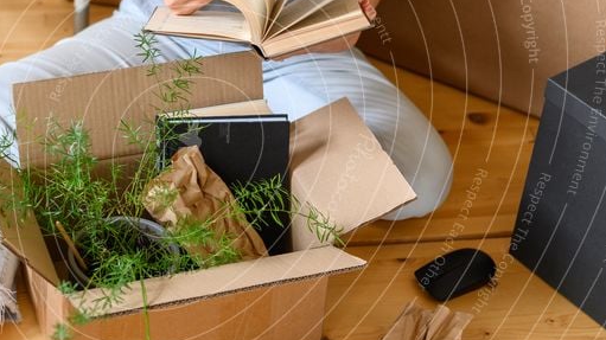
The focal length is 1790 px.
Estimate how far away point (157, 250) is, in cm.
213.6
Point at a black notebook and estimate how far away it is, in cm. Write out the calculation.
Position in the image: (238, 156)
Opposite edges: (159, 116), (288, 203)
Apparent size = √((288 - 159)² + (203 - 116)²) = 156 px
Physical size ≈ 19.1 cm
Depth = focal length · physical size / apparent size = 1790 · 19.1 / 156 = 219.2 cm
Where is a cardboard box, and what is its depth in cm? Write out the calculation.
Position in the image: (223, 290)
Opposite edges: (13, 251), (412, 198)
Apparent size = √((412 - 13)² + (251 - 198)²) = 403 px
Physical size ≈ 48.6 cm
Depth = focal length · physical size / apparent size = 1790 · 48.6 / 403 = 215.9 cm
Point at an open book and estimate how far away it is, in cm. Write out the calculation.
Position in the image: (266, 5)
Opposite edges: (159, 7), (361, 5)
Apparent size = √((361 - 159)² + (7 - 5)²) = 202 px
Physical size ≈ 24.5 cm
Depth = focal length · physical size / apparent size = 1790 · 24.5 / 202 = 217.1 cm
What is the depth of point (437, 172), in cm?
242.1
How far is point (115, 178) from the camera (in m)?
2.196
